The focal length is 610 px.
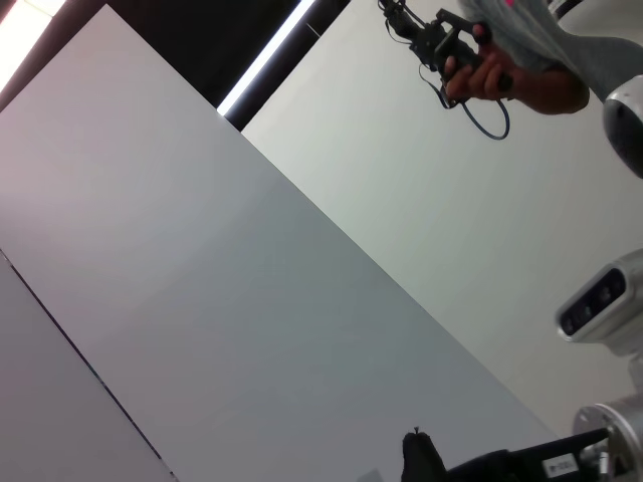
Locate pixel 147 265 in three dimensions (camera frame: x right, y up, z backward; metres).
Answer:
(-0.252, -0.033, -0.924)

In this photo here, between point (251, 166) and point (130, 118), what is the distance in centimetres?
23.9

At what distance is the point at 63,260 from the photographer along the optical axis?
0.964 metres

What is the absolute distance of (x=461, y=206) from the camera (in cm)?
178.2

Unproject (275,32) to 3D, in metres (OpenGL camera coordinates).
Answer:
(-0.165, 0.897, -2.609)

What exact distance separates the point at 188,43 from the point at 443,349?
7.652 ft

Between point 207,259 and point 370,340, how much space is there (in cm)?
27.0

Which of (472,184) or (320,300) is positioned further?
(472,184)

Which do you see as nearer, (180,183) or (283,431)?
(283,431)

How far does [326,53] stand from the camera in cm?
206.6

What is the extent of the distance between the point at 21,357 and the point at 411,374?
516 mm

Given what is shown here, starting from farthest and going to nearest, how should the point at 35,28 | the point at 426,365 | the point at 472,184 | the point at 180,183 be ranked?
the point at 35,28, the point at 472,184, the point at 180,183, the point at 426,365

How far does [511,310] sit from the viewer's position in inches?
65.09

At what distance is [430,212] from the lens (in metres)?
1.805

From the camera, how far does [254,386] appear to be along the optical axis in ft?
2.729

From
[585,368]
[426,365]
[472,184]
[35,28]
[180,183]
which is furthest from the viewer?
[35,28]

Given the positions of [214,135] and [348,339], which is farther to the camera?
[214,135]

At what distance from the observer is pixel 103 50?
106.3cm

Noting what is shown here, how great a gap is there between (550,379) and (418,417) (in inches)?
37.34

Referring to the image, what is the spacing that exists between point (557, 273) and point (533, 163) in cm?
32.8

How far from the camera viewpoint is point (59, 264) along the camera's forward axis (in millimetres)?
965

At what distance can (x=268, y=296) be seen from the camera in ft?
2.819

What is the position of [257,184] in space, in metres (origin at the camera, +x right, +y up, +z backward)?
(-0.085, 0.089, -0.912)
